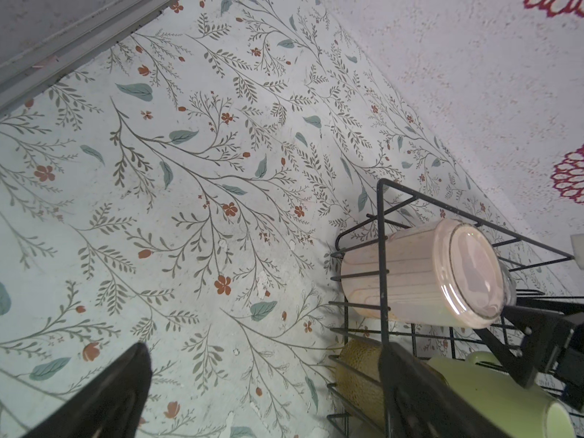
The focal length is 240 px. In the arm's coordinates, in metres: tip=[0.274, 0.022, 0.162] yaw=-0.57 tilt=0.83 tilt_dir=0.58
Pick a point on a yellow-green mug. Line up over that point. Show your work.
Yellow-green mug: at (528, 414)
Going straight down, the gripper lands at: (198, 318)
Offset right in the image ≈ 0.275 m
Offset up in the image ≈ -0.079 m
Image right, in the arm's axes = (cos(yaw), sin(yaw)) = (cos(-0.57), sin(-0.57)) = (0.842, -0.540)
Image up, in the arm's axes = (-sin(yaw), cos(yaw)) = (0.540, 0.842)
Move = offset right × image right + offset up × image up = 0.275 × (0.842, -0.540) + (-0.079) × (0.540, 0.842) = (0.189, -0.215) m
Goal = tip + move = (0.274, 0.022) + (0.189, -0.215) = (0.463, -0.193) m
Length of the move = √(0.189² + (-0.215)²) = 0.286 m
Already lined up (within 0.02 m)? 0.286 ≥ 0.02, so no
